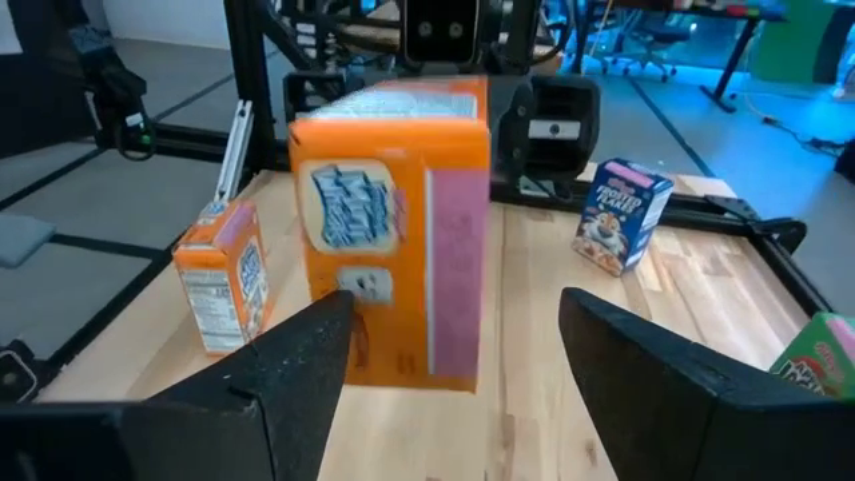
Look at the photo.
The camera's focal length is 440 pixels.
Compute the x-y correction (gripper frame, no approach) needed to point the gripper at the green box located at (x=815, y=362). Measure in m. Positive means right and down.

[0.271, 0.137]

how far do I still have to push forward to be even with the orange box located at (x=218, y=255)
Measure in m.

0.200

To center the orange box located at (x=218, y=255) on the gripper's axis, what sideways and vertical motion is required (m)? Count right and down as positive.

[-0.161, 0.069]

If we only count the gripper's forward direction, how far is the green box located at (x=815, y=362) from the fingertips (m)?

0.165

